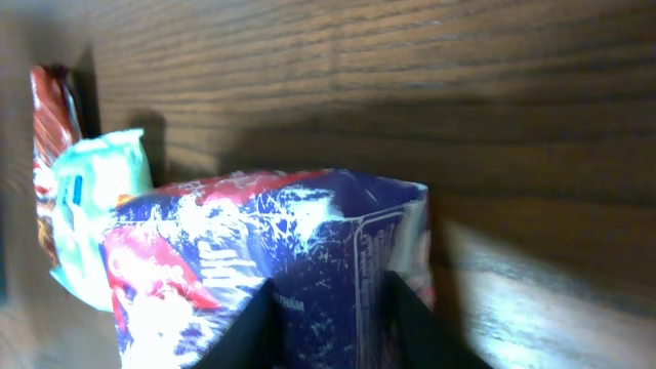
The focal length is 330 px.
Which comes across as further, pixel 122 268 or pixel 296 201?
pixel 122 268

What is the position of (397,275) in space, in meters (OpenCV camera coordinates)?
(0.019, 0.025, 0.088)

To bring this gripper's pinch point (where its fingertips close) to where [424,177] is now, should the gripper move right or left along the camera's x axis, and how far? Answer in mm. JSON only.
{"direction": "right", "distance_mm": 36}

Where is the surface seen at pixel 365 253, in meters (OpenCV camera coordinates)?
(0.009, 0.016, 0.076)

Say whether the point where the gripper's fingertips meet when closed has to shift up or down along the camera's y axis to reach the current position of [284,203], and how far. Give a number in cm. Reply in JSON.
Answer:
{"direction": "up", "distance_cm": 3.0}

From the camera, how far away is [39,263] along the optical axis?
0.37 m

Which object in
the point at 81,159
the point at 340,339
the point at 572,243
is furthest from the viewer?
the point at 81,159

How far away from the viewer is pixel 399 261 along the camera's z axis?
8.7cm

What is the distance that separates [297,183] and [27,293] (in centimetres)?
50.6

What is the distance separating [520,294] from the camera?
0.10 meters

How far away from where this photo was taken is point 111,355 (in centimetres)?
28.5

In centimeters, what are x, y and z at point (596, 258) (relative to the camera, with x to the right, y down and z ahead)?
(7.6, 2.1, 9.2)

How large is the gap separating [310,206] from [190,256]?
0.04 metres

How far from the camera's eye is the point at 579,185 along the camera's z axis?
0.09m

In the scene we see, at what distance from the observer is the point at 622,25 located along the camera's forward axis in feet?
0.28

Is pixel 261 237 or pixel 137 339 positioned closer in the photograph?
pixel 261 237

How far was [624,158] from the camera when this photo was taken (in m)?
0.09

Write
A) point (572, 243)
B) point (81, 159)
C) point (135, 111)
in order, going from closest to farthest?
point (572, 243) → point (81, 159) → point (135, 111)

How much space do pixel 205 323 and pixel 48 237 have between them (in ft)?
0.77

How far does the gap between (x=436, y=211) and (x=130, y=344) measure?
4.63 inches

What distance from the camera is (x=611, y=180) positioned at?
0.09 metres

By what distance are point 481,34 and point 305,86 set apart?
0.228 ft

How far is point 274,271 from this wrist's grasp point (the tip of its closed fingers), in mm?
23

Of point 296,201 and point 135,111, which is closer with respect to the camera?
point 296,201

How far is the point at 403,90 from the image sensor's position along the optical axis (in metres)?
0.12

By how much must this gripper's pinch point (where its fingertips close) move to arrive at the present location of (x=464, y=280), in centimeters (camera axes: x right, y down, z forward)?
(4.8, -0.2, 1.8)

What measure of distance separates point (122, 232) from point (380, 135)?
9.7 centimetres
